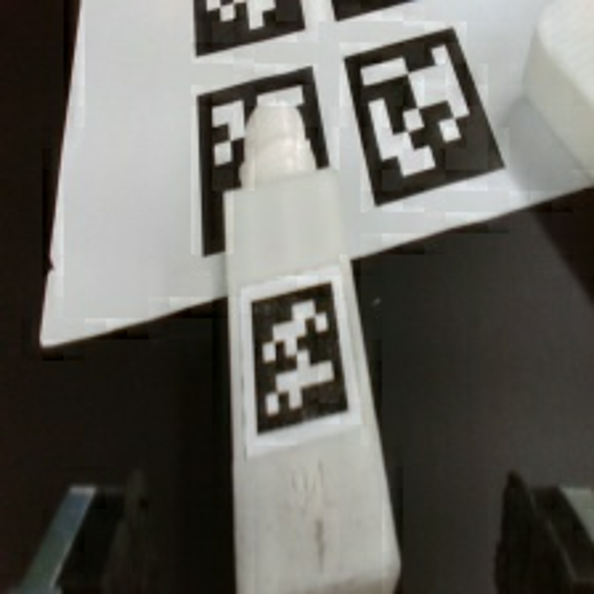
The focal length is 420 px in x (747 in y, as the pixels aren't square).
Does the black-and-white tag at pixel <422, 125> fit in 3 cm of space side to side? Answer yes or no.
no
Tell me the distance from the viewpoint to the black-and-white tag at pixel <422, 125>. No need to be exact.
16 cm
